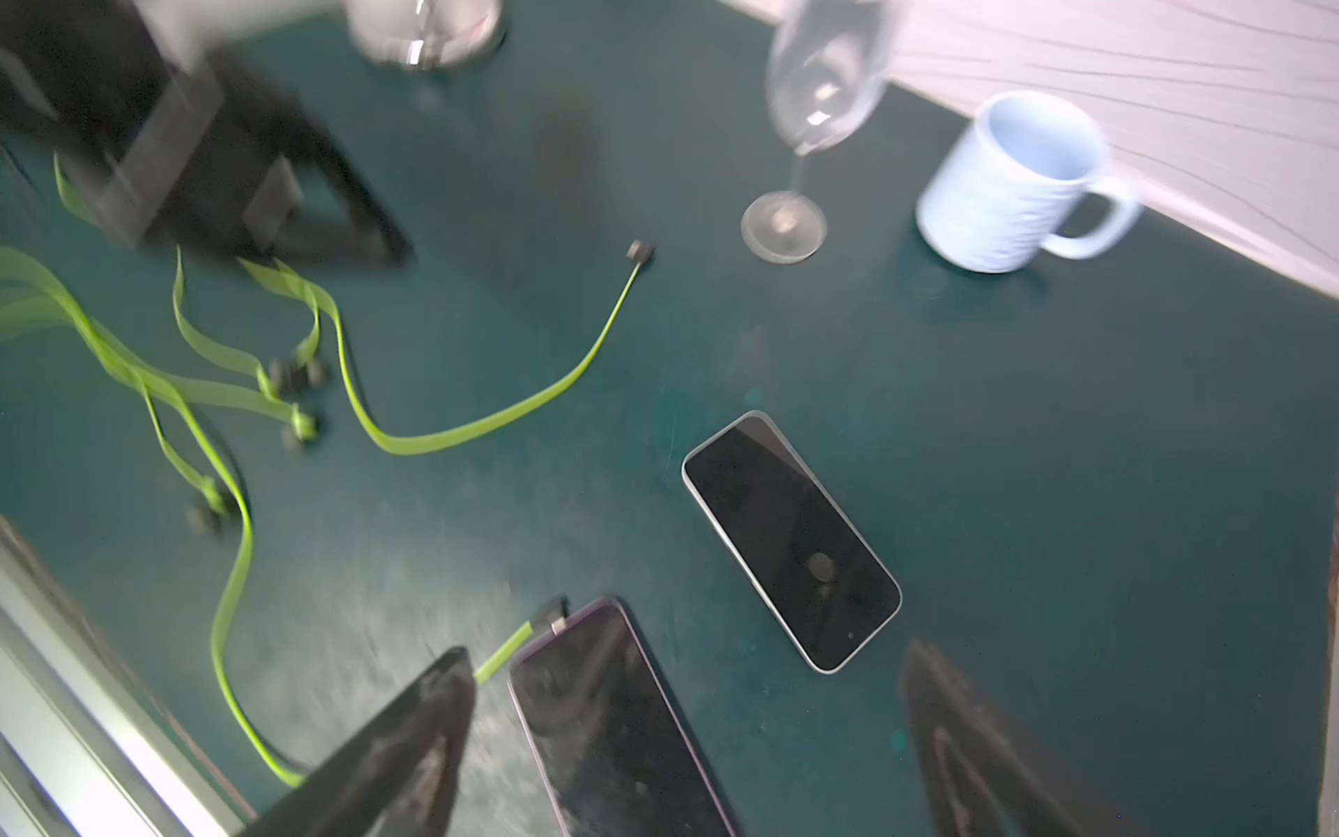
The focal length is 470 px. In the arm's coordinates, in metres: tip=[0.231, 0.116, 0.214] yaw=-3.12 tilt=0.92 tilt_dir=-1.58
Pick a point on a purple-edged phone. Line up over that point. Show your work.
Purple-edged phone: at (621, 765)
Spot straight below the gripper: (669, 666)
Gap right in the picture ~ -0.027 m
Gap up in the picture ~ -0.045 m
Picture right, in the arm's axes = (cos(yaw), sin(yaw)) = (cos(-3.12), sin(-3.12)) = (-1.000, -0.022)
Picture up, in the arm's axes = (-sin(yaw), cos(yaw)) = (0.022, -1.000)
Move = gap right * picture right + gap up * picture up = -0.027 * (-1.000, -0.022) + (-0.045) * (0.022, -1.000) = (0.026, 0.046) m
Target = tip + move = (0.231, 0.116) + (0.026, 0.046) = (0.257, 0.162) m
Distance to move = sqrt(0.026**2 + 0.046**2) = 0.053 m
Lined up before the move (within 0.02 m)? 0.053 >= 0.02, so no
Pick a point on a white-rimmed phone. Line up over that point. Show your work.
White-rimmed phone: at (830, 591)
Spot straight below the gripper: (669, 666)
Gap right in the picture ~ 0.100 m
Gap up in the picture ~ 0.041 m
Picture right, in the arm's axes = (cos(yaw), sin(yaw)) = (cos(-3.12), sin(-3.12)) = (-1.000, -0.022)
Picture up, in the arm's axes = (-sin(yaw), cos(yaw)) = (0.022, -1.000)
Move = gap right * picture right + gap up * picture up = 0.100 * (-1.000, -0.022) + 0.041 * (0.022, -1.000) = (-0.099, -0.043) m
Target = tip + move = (0.231, 0.116) + (-0.099, -0.043) = (0.132, 0.073) m
Distance to move = sqrt((-0.099)**2 + (-0.043)**2) = 0.108 m
Lined up before the move (within 0.02 m)? 0.108 >= 0.02, so no
